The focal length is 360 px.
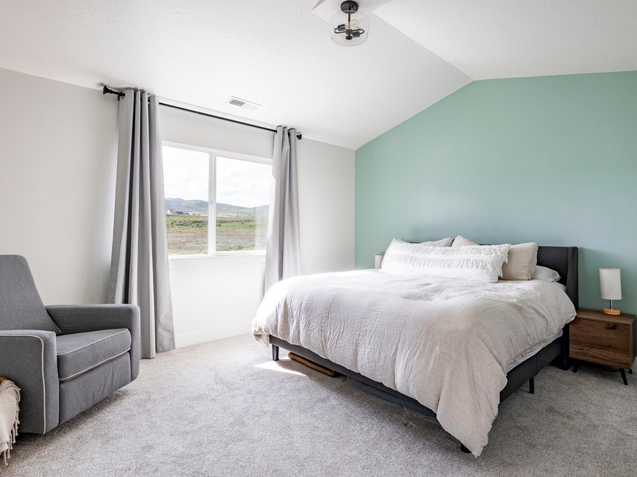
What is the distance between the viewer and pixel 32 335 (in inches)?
72.2

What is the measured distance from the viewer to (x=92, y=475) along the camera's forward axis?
1.64 metres

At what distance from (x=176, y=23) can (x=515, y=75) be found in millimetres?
2977

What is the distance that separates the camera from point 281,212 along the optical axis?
13.6 ft

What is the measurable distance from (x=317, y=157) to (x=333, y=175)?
352 mm

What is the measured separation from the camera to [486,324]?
69.4 inches

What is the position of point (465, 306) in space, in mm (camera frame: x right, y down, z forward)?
(767, 354, 1850)

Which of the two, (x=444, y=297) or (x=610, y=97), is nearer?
(x=444, y=297)

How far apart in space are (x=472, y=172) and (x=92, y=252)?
3702mm

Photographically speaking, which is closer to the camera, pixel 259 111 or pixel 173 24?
pixel 173 24

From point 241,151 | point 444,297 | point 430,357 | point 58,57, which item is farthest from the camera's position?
point 241,151

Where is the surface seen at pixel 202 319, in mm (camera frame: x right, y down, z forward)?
(-1174, 824, 3678)

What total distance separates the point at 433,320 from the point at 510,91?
282 cm

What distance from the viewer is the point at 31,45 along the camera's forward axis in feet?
8.11

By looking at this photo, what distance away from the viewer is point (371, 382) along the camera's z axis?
6.81ft

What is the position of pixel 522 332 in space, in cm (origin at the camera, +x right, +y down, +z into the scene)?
(113, 52, 195)

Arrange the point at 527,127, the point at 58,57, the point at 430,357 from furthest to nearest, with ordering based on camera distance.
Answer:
1. the point at 527,127
2. the point at 58,57
3. the point at 430,357

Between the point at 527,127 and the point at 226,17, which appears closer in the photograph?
the point at 226,17

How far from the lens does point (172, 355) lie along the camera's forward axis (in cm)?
324

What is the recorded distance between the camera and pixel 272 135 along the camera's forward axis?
4.21 m

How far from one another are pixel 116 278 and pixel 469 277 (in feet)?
9.55

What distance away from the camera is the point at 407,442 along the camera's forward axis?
1.85 metres

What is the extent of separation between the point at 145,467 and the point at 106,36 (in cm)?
264
